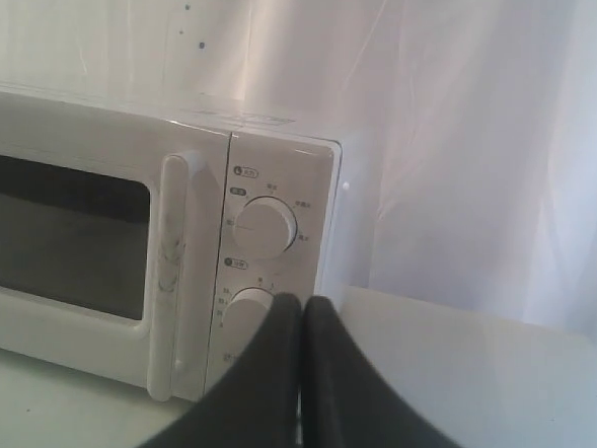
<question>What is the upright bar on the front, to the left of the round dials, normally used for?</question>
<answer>Pulling the door open</answer>
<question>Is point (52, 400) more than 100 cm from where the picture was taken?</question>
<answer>nope</answer>
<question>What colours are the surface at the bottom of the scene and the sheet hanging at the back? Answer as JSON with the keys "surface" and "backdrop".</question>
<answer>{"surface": "white", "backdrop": "white"}</answer>
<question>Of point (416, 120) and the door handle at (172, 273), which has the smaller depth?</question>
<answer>the door handle at (172, 273)</answer>
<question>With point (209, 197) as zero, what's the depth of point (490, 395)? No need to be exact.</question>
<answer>15 cm</answer>
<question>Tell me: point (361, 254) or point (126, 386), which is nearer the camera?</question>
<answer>point (126, 386)</answer>
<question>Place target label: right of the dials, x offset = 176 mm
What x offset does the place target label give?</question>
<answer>176 mm</answer>
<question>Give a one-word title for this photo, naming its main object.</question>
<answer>Microwave</answer>
